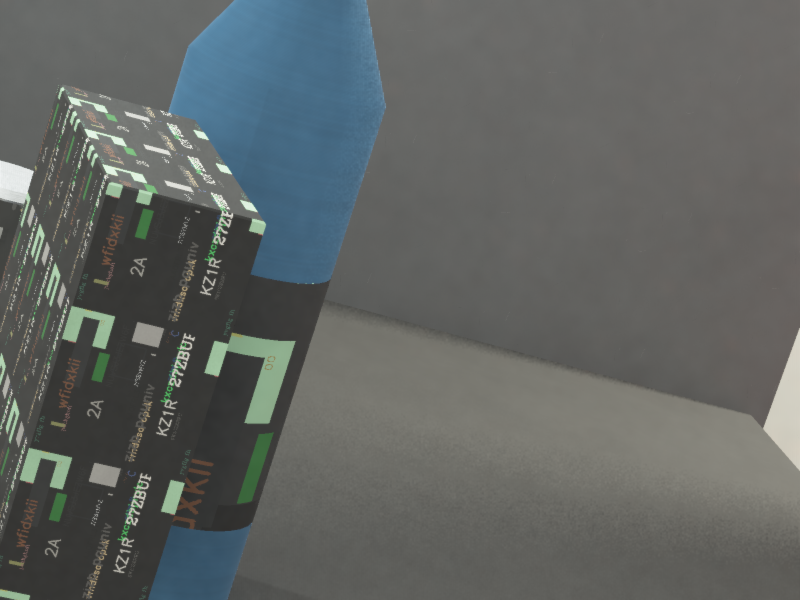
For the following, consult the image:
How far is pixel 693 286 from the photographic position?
1883 millimetres

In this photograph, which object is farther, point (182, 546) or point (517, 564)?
point (517, 564)

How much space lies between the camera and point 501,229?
1.85m

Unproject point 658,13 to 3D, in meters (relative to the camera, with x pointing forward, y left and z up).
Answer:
(1.826, -0.172, 0.190)

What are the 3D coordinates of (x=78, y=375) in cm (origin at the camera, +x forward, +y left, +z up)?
(97.8, 11.4, -2.7)

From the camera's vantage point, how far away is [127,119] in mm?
1079

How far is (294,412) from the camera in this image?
1.56 metres

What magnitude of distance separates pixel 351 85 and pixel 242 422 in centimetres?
15.1

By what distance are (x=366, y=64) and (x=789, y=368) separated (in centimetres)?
303.9

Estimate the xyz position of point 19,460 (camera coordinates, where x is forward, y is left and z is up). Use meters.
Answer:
(0.994, 0.137, -0.058)

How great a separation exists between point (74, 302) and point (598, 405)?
34.23 inches

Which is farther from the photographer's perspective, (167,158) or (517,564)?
(517,564)

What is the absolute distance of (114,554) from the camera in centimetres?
100.1

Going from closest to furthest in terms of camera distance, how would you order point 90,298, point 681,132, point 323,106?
point 90,298, point 323,106, point 681,132

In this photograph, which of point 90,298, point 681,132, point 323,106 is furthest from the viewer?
point 681,132

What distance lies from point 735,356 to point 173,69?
438mm

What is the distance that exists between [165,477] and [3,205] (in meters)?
0.34

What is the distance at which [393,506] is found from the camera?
1445mm

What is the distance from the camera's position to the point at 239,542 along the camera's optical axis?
3.943ft

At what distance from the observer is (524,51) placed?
71.63 inches

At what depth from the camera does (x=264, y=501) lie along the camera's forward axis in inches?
54.51

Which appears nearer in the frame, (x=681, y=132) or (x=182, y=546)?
(x=182, y=546)

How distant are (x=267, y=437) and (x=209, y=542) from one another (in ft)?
0.17
